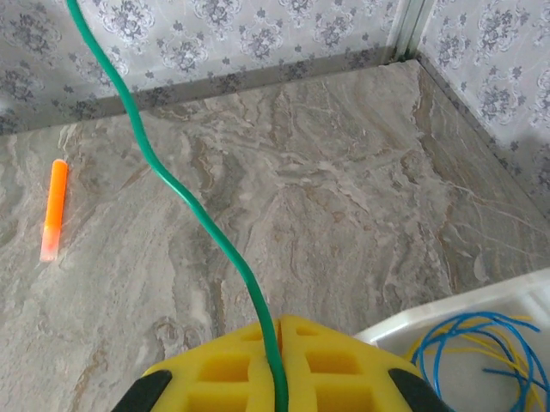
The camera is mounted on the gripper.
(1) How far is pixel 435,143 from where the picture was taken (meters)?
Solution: approx. 0.440 meters
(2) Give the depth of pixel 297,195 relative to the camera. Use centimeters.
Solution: approx. 39.8 centimeters
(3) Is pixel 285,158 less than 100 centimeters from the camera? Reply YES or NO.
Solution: YES
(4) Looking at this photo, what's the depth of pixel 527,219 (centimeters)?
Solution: approx. 38.0 centimeters
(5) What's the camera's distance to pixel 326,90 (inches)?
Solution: approx. 19.4 inches
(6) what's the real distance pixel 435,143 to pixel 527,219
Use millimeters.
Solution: approx. 138 millimeters
